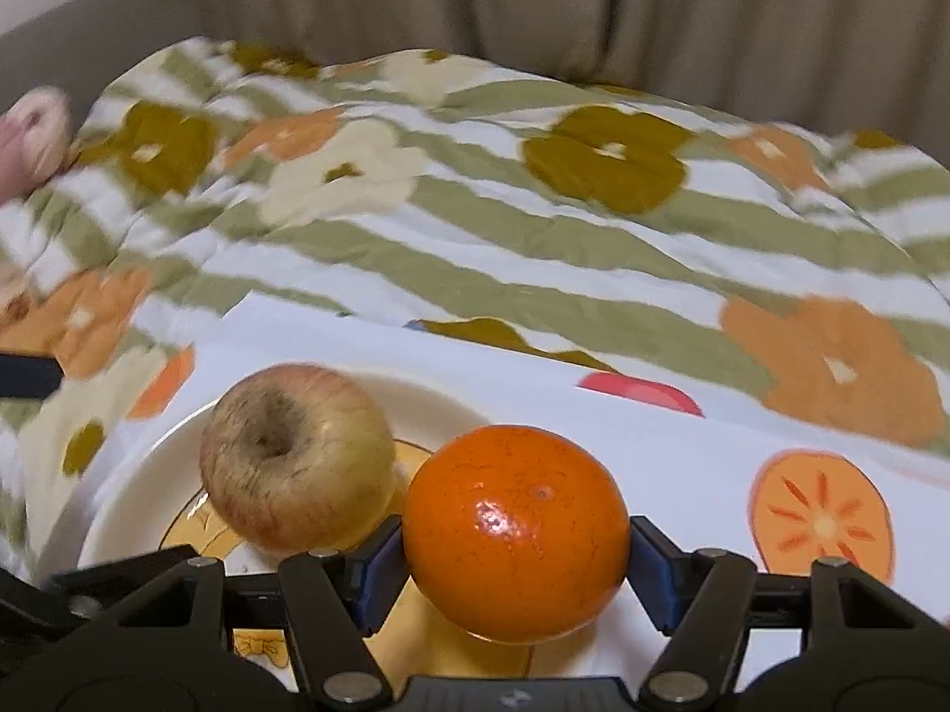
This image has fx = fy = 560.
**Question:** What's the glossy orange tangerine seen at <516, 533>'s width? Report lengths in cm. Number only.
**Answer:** 5.3

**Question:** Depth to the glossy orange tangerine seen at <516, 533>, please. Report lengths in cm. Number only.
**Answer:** 11.6

